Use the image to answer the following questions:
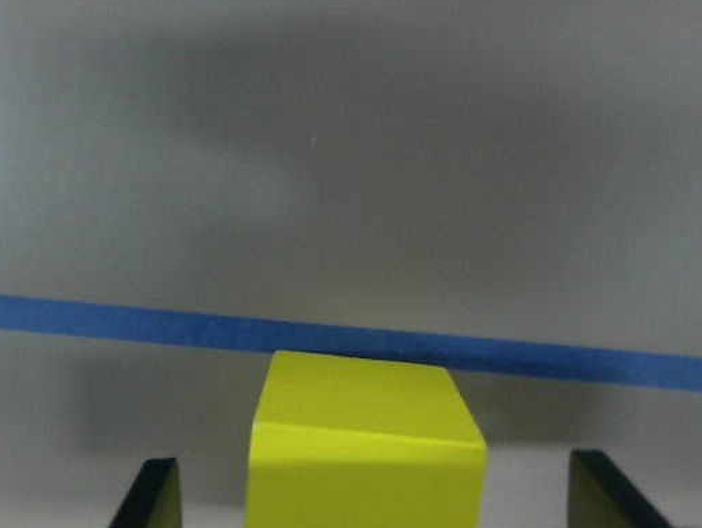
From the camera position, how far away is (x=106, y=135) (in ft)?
0.563

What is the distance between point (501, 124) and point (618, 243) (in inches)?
1.83

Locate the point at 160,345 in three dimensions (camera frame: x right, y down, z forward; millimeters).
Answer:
(-55, 23, 181)

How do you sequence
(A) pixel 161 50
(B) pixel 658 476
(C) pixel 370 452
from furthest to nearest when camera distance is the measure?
(B) pixel 658 476, (A) pixel 161 50, (C) pixel 370 452

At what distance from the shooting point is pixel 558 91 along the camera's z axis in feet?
0.569

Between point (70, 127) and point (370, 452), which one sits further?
point (70, 127)

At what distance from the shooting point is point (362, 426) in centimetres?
13.8

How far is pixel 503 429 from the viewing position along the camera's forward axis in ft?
0.617

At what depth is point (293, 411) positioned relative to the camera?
0.466 ft

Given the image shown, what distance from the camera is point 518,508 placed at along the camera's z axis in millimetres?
192

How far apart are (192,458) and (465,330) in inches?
3.45

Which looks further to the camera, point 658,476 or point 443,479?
point 658,476

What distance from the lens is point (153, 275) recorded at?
178 millimetres

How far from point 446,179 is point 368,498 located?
3.37 inches

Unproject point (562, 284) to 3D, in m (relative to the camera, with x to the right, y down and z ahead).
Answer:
(0.059, 0.006, 0.182)

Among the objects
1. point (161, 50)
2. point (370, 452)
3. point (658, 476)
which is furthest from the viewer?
point (658, 476)

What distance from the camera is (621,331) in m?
0.184

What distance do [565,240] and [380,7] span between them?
0.081 m

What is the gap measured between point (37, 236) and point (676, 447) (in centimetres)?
19.2

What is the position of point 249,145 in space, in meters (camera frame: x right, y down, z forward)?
(-0.028, -0.033, 0.173)

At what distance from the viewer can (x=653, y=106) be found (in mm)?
175

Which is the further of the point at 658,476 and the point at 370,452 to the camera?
the point at 658,476

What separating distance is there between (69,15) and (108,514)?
0.469 ft
